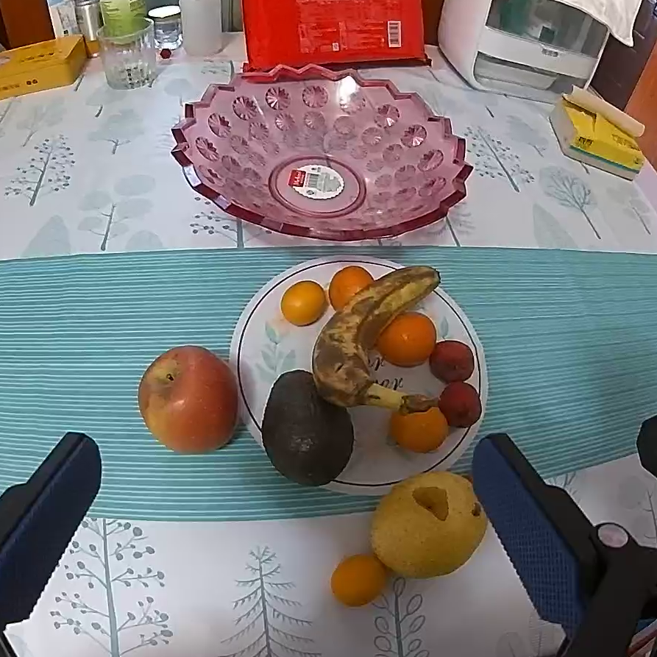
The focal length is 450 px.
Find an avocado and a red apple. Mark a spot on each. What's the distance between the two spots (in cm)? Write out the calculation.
Avocado: at (307, 430), depth ≈ 25.7 cm
Red apple: at (188, 388), depth ≈ 26.4 cm
Difference in the image plane ≈ 7.4 cm
Depth difference = 26.4 - 25.7 = 0.7 cm
Straight-line distance = sqrt(difference in the image plane^2 + depth difference^2) = sqrt(7.4^2 + 0.7^2) = 7.4 cm
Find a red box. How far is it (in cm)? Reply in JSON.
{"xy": [303, 12], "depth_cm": 51.3}
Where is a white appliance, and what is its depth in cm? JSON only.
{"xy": [535, 2], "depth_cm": 46.1}
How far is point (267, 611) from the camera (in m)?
0.240
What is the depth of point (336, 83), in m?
0.471
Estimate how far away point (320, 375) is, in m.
0.262
